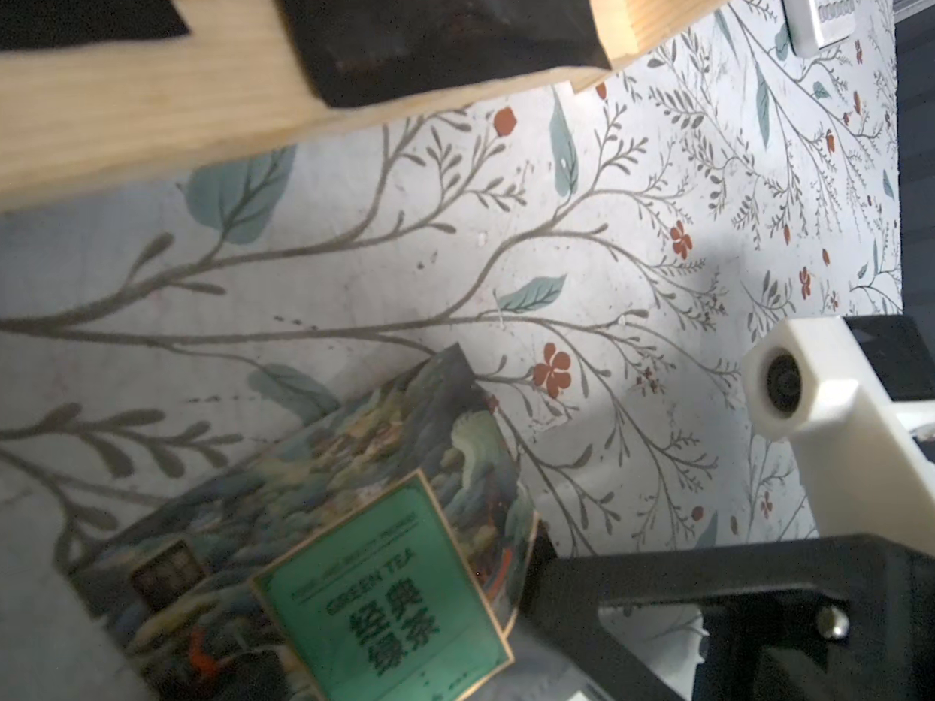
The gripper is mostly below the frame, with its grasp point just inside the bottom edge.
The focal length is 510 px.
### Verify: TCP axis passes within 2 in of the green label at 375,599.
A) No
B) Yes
B

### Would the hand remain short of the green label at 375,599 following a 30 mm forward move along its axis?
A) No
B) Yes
A

